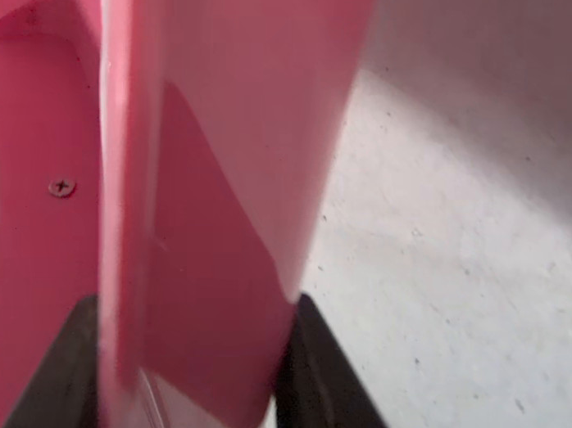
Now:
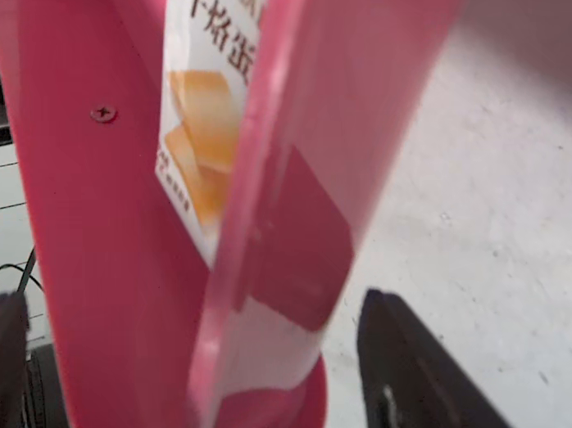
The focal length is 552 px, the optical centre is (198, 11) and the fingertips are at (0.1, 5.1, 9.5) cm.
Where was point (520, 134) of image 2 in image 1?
[487, 145]
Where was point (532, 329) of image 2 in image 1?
[506, 353]
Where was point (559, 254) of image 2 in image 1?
[530, 272]
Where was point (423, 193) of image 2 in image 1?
[395, 209]
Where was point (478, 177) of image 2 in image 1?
[448, 191]
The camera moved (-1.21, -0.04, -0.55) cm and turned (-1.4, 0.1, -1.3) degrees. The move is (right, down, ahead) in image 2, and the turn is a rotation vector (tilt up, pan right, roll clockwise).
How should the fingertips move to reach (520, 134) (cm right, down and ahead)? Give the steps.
Same point in image 1: (487, 145)
Lens distortion: small
Corrected for the turn = (487, 145) rotated by (1.4, -0.1, 1.3) degrees = (481, 137)
Disparity in x = 481 - 520 = -39 px
Pixels from centre = 481 - 198 = 283 px
Depth = (focal length · move right - pixels from centre · move ahead) / disparity = (552 · (-1.21) - 283 · (-0.55)) / (-39) = (-667.92 - (-155.65)) / (-39) = -512.27 / (-39) = 13.1 cm
Right of the camera ≈ 7.7 cm
Down from the camera ≈ 2.7 cm
From the fingertips = (right, down, depth) - fingertips = (7.7, 2.7, 13.1) - (0.1, 5.1, 9.5) = (7.6, -2.4, 3.6) cm
Between the fingers? no
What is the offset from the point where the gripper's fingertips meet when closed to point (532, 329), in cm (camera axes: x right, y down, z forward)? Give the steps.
Same point in image 1: (506, 353)
Lens distortion: small
Corrected for the turn = (506, 353) rotated by (1.4, -0.1, 1.3) degrees = (493, 341)
Disparity in x = 493 - 532 = -39 px
Pixels from centre = 493 - 198 = 295 px
Depth = (focal length · move right - pixels from centre · move ahead) / disparity = (552 · (-1.21) - 295 · (-0.55)) / (-39) = (-667.92 - (-162.25)) / (-39) = -505.67 / (-39) = 13.0 cm
Right of the camera ≈ 7.9 cm
Down from the camera ≈ 7.0 cm
From the fingertips = (right, down, depth) - fingertips = (7.9, 7.0, 13.0) - (0.1, 5.1, 9.5) = (7.8, 1.9, 3.5) cm
Between the fingers? no
